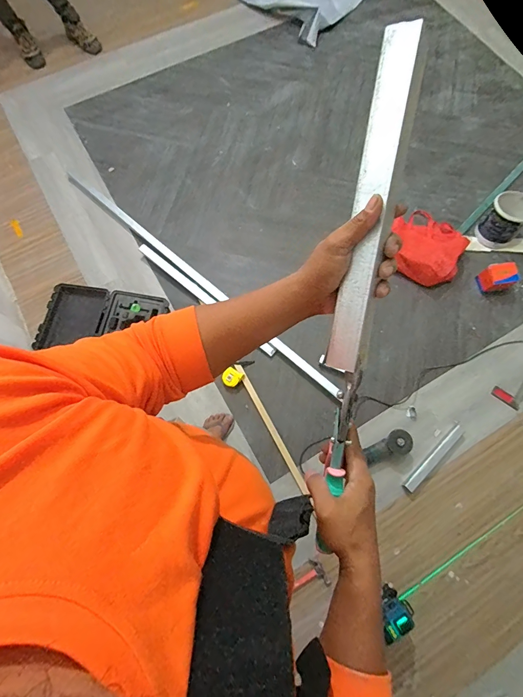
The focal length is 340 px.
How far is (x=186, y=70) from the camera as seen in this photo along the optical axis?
1968 millimetres

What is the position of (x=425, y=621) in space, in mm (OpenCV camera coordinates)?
(580, 968, 1209)

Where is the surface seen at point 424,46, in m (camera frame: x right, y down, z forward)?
(0.156, -0.289, 0.327)

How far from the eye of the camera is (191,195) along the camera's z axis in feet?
5.72

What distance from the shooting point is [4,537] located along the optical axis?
0.17 meters

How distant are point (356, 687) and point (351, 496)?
0.580ft

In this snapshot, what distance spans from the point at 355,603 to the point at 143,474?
282 mm

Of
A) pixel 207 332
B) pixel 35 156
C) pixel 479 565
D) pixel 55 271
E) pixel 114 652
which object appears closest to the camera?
pixel 114 652

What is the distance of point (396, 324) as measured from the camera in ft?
5.11

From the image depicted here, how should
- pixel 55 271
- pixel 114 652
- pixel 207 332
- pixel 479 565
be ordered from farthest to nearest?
1. pixel 55 271
2. pixel 479 565
3. pixel 207 332
4. pixel 114 652

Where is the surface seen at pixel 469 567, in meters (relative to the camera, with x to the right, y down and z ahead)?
(0.770, 0.814, 1.267)

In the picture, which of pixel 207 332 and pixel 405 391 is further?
pixel 405 391

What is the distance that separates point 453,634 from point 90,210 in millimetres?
2337

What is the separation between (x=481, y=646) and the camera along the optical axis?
3.828 ft

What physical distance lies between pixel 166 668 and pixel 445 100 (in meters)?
2.54

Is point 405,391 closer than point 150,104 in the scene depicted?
Yes

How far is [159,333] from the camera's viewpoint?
16.00 inches

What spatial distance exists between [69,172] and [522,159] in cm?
232.7

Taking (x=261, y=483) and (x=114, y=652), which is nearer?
(x=114, y=652)

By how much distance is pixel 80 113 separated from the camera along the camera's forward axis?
1.88m

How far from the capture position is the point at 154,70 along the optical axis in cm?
196.8

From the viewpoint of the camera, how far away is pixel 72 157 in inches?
70.24

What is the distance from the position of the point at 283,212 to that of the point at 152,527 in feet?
5.58
